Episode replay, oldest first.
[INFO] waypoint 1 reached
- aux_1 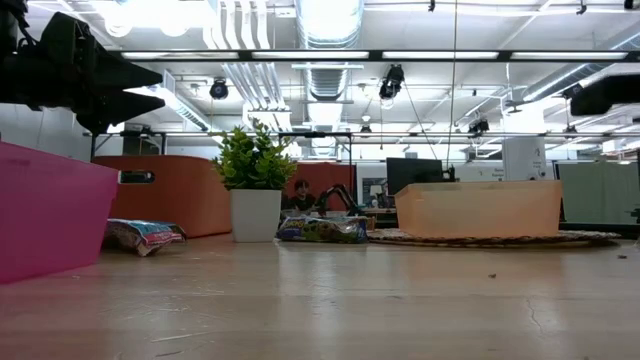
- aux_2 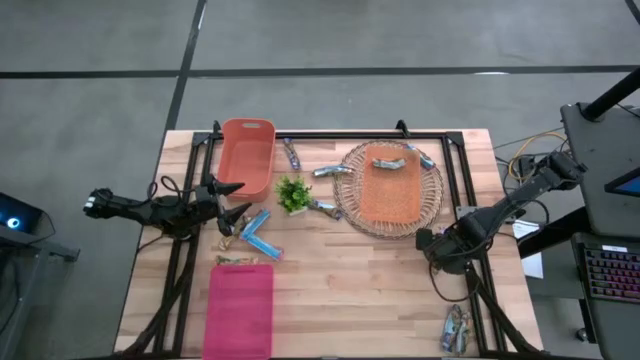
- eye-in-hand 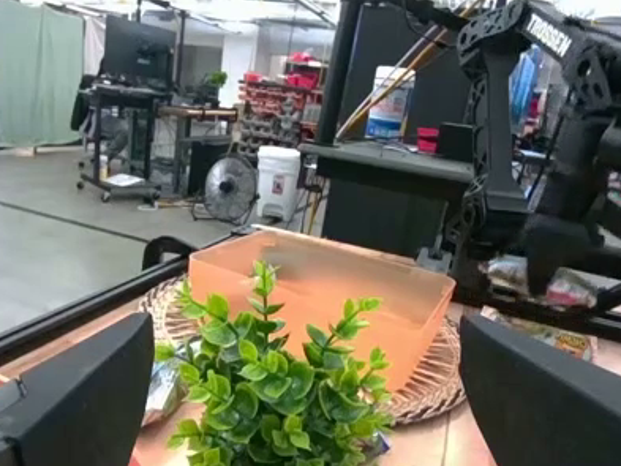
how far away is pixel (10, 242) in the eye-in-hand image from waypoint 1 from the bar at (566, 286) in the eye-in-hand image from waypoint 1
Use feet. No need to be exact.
9
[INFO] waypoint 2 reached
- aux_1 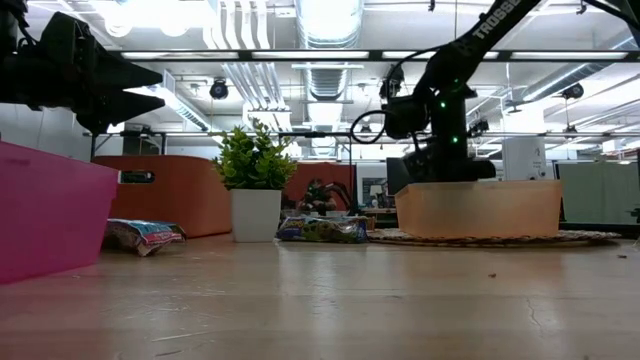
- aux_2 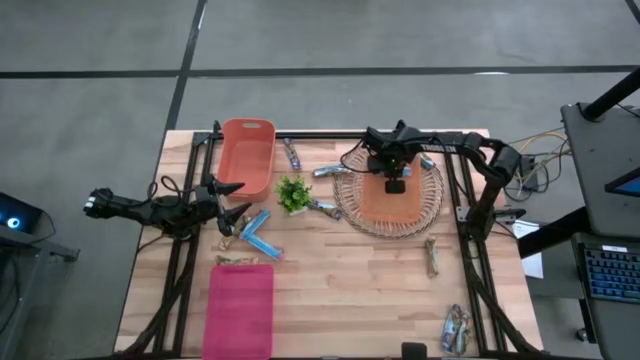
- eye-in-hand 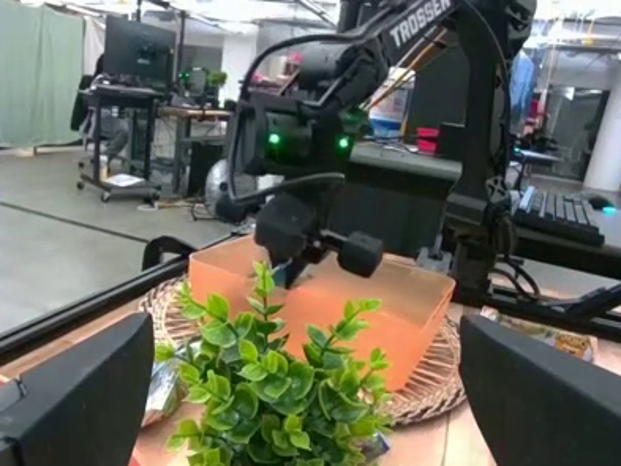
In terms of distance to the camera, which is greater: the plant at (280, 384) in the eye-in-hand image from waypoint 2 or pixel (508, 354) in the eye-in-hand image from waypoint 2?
plant at (280, 384) in the eye-in-hand image from waypoint 2
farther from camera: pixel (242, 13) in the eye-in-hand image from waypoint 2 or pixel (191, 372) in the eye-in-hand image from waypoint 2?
pixel (242, 13) in the eye-in-hand image from waypoint 2
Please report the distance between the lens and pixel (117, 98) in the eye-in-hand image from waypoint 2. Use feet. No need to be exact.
13
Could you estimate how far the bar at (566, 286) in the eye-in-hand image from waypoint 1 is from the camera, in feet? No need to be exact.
2
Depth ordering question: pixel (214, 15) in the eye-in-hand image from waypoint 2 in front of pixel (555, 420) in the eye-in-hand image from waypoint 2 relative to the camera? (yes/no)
no
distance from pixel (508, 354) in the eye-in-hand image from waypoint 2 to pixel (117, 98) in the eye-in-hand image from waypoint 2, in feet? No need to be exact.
14
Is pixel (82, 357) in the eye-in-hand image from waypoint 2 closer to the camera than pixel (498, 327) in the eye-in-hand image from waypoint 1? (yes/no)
yes
